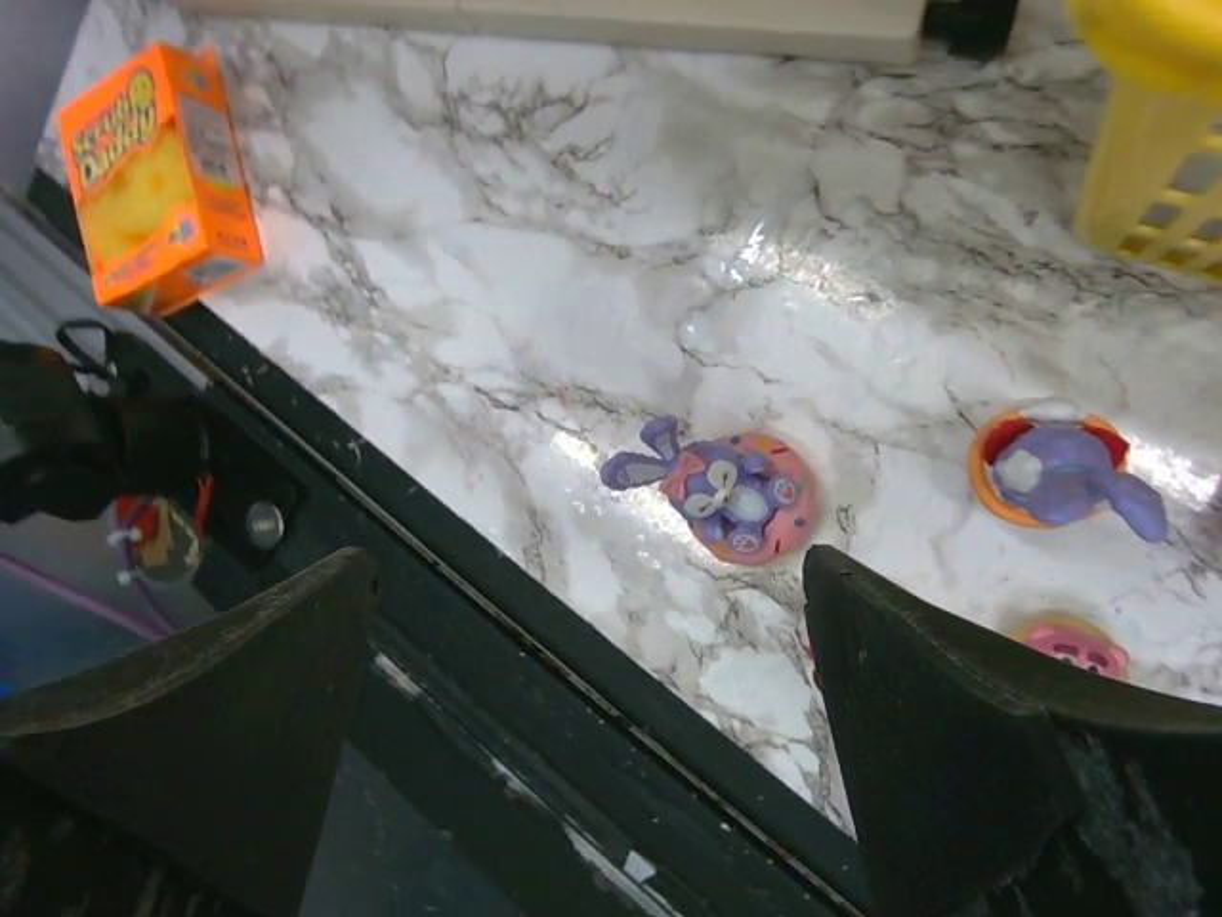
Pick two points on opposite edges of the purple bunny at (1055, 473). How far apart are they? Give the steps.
Actual size ~ 4.9 cm
Edges: (996, 463), (1152, 490)
Size in the image = sqrt((1152 - 996)**2 + (490 - 463)**2) = 158 px
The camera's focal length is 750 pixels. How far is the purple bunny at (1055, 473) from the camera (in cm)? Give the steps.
Distance = focal length * actual size / size in the image = 750 * 4.9 / 158 = 23.3 cm
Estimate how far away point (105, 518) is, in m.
0.54
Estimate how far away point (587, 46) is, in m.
0.39
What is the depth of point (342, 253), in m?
0.45
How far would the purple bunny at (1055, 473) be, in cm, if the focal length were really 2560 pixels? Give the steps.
Distance = focal length * actual size / size in the image = 2560 * 4.9 / 158 = 79.4 cm
